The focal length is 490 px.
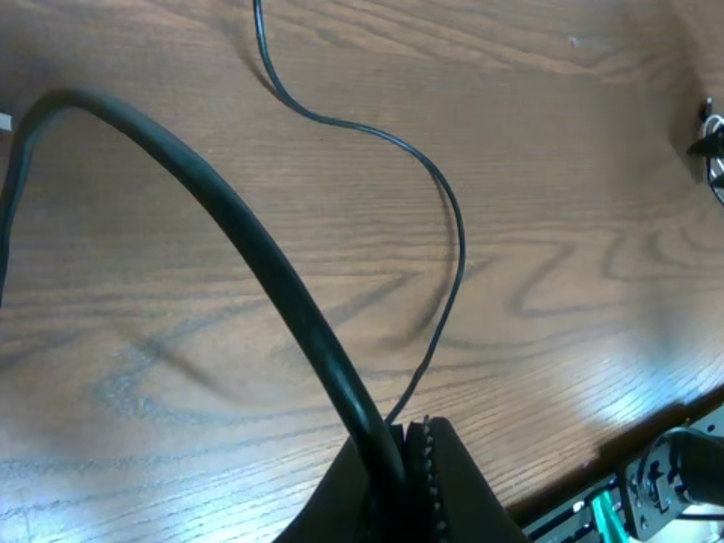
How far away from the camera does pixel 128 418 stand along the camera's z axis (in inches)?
10.74

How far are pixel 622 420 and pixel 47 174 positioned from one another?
50.2 centimetres

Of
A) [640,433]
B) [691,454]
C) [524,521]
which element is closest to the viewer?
[524,521]

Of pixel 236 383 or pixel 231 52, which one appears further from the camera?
pixel 231 52

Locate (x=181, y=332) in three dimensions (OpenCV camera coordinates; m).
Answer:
(-0.103, 0.035, 0.292)

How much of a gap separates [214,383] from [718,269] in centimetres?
62.9

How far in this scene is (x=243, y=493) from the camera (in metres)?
0.293

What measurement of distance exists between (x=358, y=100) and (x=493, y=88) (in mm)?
151

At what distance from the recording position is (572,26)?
0.525 m

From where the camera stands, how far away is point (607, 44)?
0.553m

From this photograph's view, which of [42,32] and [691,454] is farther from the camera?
[691,454]

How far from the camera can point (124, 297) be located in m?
0.281

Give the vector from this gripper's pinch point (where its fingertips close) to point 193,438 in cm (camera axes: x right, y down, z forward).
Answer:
(-10.2, 6.1, 19.1)

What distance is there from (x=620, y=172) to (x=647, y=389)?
23.8cm

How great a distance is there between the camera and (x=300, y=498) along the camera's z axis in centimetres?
30.7

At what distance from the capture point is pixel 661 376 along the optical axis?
0.501 m

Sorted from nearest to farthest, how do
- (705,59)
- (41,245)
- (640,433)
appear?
(41,245) → (640,433) → (705,59)

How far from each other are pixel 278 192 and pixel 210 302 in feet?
0.280

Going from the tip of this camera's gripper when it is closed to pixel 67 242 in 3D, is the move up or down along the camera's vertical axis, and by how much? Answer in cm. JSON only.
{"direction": "up", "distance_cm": 4.9}

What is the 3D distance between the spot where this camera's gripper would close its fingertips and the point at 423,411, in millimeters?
273

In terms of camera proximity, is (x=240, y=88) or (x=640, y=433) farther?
(x=640, y=433)

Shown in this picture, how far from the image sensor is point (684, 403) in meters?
0.513

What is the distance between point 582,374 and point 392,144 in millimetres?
275

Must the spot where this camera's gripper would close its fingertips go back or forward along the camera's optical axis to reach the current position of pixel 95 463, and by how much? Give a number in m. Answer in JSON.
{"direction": "forward", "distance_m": 0.168}

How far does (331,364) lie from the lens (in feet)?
0.240

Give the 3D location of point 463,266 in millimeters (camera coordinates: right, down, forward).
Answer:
(84, -4, 396)

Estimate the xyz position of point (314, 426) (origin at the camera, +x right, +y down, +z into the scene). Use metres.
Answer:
(-0.030, 0.099, 0.319)
